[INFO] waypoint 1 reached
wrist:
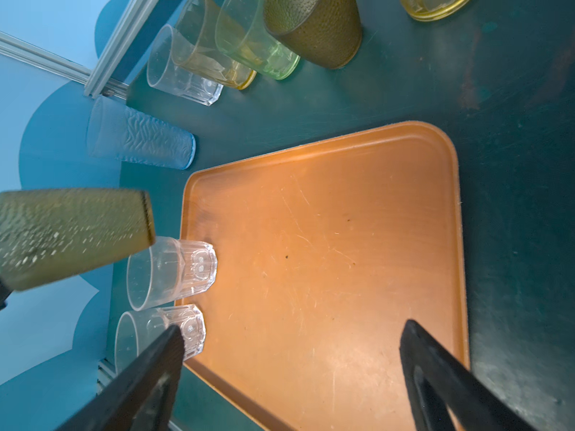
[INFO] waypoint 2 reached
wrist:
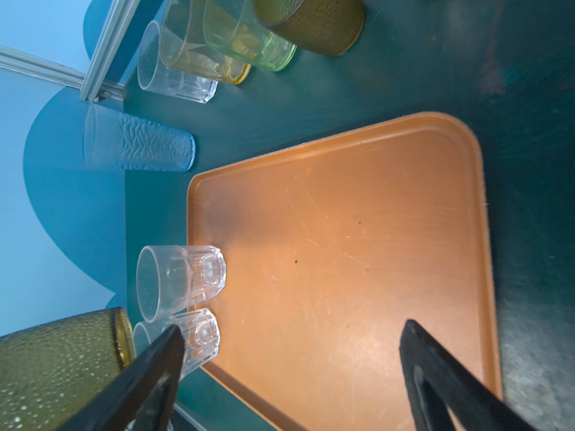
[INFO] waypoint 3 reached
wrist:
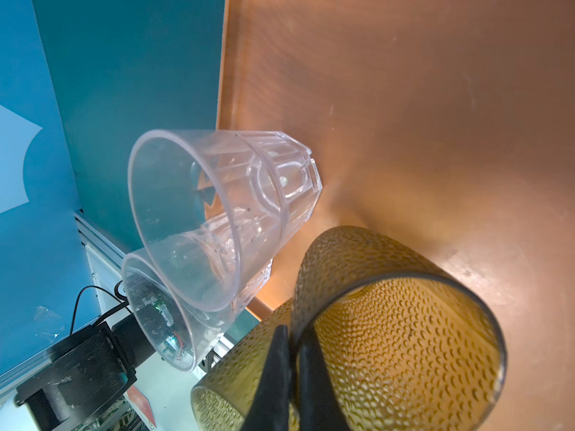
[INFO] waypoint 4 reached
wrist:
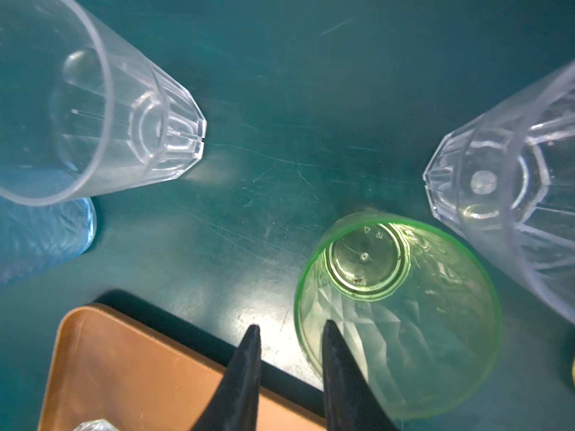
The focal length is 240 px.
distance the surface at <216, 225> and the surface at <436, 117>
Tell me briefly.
Roughly 163 mm.
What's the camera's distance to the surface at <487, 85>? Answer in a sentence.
That's 139 mm.
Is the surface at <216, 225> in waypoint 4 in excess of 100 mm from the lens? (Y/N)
Y
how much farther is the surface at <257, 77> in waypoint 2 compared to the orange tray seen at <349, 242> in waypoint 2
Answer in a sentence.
The gap is 84 mm.
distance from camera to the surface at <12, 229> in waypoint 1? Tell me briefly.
About 184 mm from the camera.
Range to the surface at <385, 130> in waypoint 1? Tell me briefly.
200 mm or so.
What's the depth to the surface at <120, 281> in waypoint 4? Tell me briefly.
208 mm from the camera.
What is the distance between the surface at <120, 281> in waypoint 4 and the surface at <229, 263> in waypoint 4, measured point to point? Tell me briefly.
101 mm
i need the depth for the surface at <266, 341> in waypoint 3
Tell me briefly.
Roughly 137 mm.
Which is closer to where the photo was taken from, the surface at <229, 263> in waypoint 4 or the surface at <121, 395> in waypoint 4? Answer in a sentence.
That's the surface at <229, 263> in waypoint 4.
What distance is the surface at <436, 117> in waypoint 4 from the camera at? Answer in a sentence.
The surface at <436, 117> in waypoint 4 sits about 146 mm away.
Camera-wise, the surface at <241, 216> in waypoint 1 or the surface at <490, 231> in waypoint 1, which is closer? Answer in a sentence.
The surface at <490, 231> in waypoint 1 is nearer.
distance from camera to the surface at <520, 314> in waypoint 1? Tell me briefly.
Close to 153 mm.
